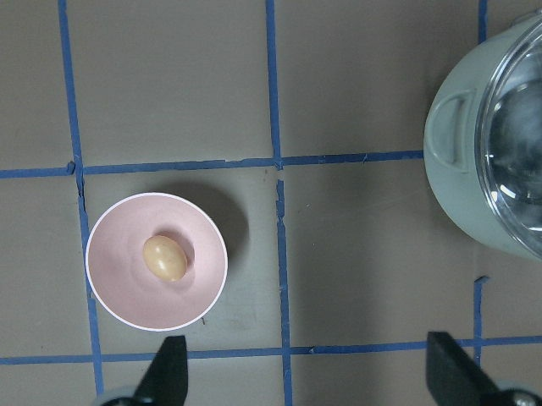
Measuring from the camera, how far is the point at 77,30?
0.45m

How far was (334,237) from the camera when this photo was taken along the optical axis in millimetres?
479

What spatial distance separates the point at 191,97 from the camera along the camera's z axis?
46.2 cm

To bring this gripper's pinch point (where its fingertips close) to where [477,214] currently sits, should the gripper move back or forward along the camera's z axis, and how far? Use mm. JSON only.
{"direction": "forward", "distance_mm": 215}

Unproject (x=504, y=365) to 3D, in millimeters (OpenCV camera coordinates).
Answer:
(292, 204, 495)

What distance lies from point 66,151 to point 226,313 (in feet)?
0.91

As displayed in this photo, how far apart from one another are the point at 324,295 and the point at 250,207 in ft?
0.47

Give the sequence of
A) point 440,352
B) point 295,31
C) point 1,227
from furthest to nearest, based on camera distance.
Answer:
1. point 1,227
2. point 295,31
3. point 440,352

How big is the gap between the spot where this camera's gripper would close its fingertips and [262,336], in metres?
0.35

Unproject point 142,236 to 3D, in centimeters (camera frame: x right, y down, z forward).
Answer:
(-15.7, 3.8, 47.1)

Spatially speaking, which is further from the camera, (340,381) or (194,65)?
(340,381)

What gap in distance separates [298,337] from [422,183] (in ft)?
0.80

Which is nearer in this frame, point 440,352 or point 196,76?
point 440,352

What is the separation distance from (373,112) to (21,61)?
418mm

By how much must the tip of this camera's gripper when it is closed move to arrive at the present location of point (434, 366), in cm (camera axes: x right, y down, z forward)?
(4.5, 0.0, -2.1)

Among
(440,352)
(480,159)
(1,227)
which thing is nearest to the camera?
(440,352)

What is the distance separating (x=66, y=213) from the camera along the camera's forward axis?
0.48 metres

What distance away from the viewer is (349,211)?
1.559 ft

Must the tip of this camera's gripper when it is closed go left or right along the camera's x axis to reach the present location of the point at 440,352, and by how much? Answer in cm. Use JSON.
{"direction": "right", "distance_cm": 4.4}

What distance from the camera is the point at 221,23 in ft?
1.48

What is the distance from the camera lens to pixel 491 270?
0.48 metres

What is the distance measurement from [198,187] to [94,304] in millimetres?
199

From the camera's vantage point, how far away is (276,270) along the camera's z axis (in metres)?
0.48

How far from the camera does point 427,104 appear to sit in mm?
460

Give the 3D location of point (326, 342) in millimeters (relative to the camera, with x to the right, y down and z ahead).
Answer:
(67, 173, 494)

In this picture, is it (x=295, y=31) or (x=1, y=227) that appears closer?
(x=295, y=31)

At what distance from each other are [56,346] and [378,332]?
407 mm
